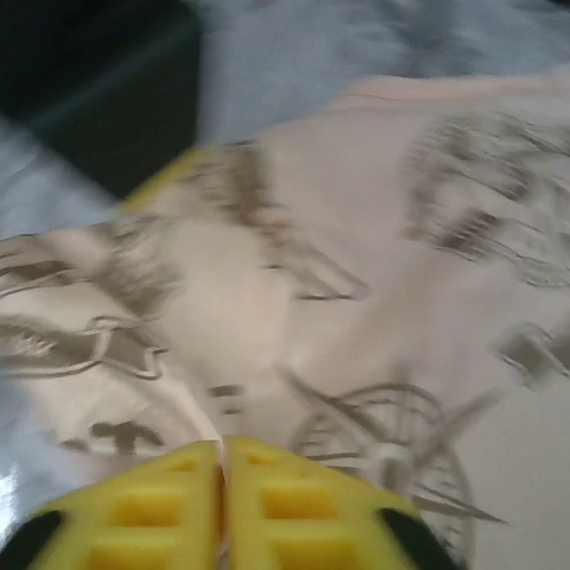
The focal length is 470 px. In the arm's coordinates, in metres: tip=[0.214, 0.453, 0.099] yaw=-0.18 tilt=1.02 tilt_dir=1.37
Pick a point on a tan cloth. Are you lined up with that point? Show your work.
Tan cloth: at (311, 309)
Going straight down, the gripper lands at: (216, 512)
Gap right in the picture ≈ 0.043 m
Gap up in the picture ≈ 0.078 m
Picture right, in the arm's axes = (cos(yaw), sin(yaw)) = (cos(-0.18), sin(-0.18)) = (0.984, -0.179)
Picture up, in the arm's axes = (-sin(yaw), cos(yaw)) = (0.179, 0.984)
Move = gap right * picture right + gap up * picture up = 0.043 * (0.984, -0.179) + 0.078 * (0.179, 0.984) = (0.056, 0.069) m
Goal = tip + move = (0.214, 0.453) + (0.056, 0.069) = (0.270, 0.522) m
Distance to move = sqrt(0.056^2 + 0.069^2) = 0.089 m
Lined up (within 0.02 m)? 0.089 >= 0.02, so no
